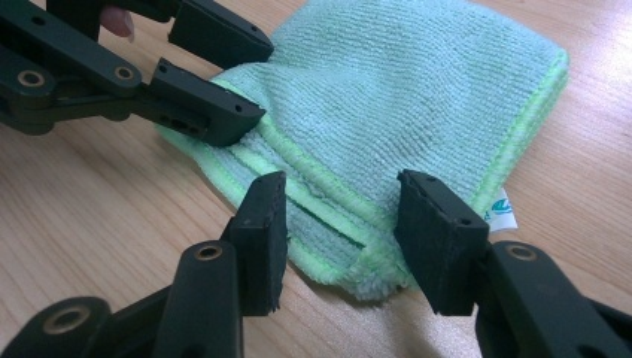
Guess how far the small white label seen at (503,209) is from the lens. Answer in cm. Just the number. 11.5
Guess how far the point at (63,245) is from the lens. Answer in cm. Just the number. 11.8
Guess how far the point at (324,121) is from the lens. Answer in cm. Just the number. 11.2
